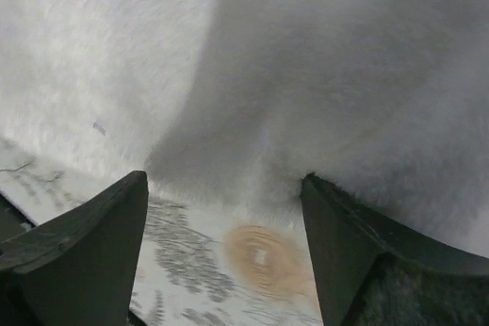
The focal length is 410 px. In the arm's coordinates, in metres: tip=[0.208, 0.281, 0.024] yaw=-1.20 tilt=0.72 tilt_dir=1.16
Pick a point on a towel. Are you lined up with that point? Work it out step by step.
Towel: pixel (232, 46)
Where the gripper would land if lowered straight down: (249, 159)
Error right in the image ≈ -0.005 m
Error up in the image ≈ 0.045 m
Image right, in the arm's axes = (cos(yaw), sin(yaw)) = (cos(-1.20), sin(-1.20)) = (0.362, -0.932)
Image up, in the arm's axes = (-sin(yaw), cos(yaw)) = (0.932, 0.362)
Move = error right × image right + error up × image up = -0.005 × (0.362, -0.932) + 0.045 × (0.932, 0.362) = (0.040, 0.021) m
Goal = tip + move = (0.208, 0.281) + (0.040, 0.021) = (0.248, 0.302) m
Distance to move = √(0.040² + 0.021²) = 0.045 m
Lined up (within 0.02 m)? 0.045 ≥ 0.02, so no
